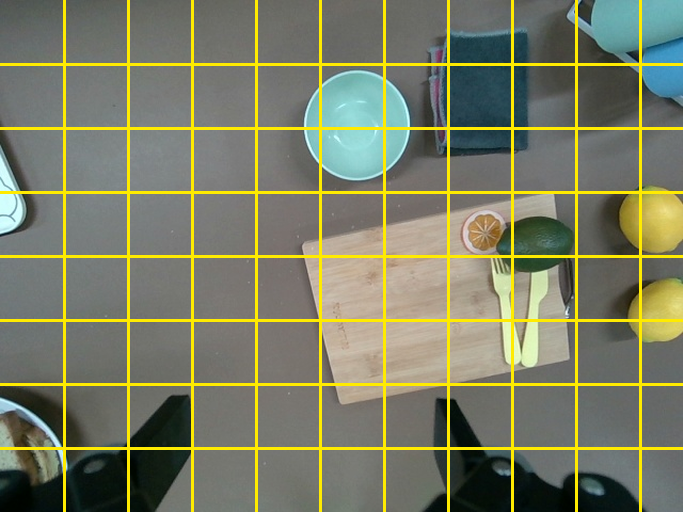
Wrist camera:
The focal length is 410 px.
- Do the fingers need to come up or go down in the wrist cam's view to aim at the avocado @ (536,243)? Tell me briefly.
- The answer is up.
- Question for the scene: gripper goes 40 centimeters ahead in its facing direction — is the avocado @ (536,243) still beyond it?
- No
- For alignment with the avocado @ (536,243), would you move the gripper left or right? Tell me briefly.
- Right, that's it.
